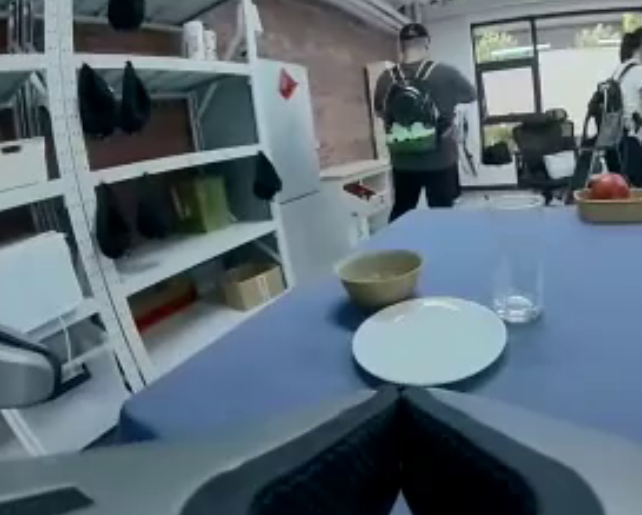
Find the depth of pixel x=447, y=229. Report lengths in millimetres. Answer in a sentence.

The range from the camera to pixel x=447, y=229 is 728 millimetres.

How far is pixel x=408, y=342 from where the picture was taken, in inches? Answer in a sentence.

From the lens, pixel x=408, y=342 is about 13.9 inches away.

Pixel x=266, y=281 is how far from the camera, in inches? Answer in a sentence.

Pixel x=266, y=281 is at a depth of 79.6 inches.

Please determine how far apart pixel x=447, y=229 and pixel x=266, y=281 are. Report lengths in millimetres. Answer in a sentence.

The Euclidean distance from pixel x=447, y=229 to pixel x=266, y=281 measures 1429 millimetres.

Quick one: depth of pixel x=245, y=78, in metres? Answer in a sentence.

In camera coordinates, pixel x=245, y=78 has a depth of 1.818 metres.

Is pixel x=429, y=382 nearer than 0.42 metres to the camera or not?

Yes.

